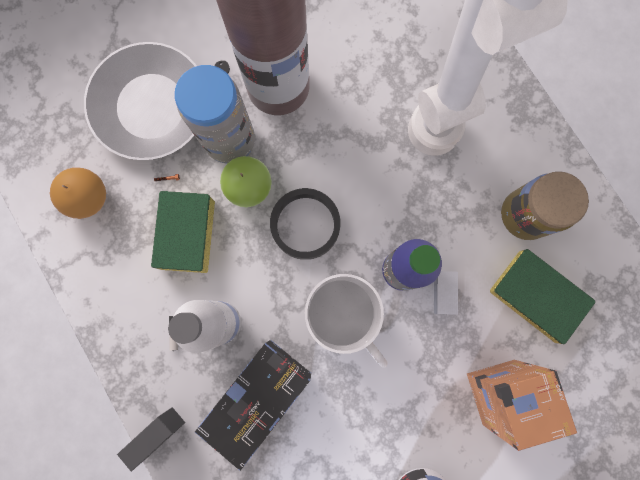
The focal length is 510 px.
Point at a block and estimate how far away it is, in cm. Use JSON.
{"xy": [446, 293], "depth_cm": 65.4}
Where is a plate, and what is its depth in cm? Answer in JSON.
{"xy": [138, 101], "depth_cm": 70.7}
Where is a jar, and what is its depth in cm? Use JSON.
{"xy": [545, 206], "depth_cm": 58.7}
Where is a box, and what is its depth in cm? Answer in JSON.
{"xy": [151, 438], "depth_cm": 59.3}
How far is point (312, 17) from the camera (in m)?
0.73
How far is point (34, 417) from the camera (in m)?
1.50
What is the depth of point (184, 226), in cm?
64.9
